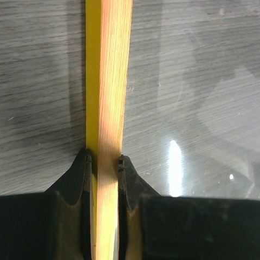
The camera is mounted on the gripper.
<question>Gripper aimed at the strip seen at (110, 81), within 4cm?
1) No 2) Yes</question>
<answer>1)</answer>
<question>Estimate how far from the lens the strip seen at (110, 81) is.
1) 21.3cm 2) 12.0cm</question>
<answer>2)</answer>
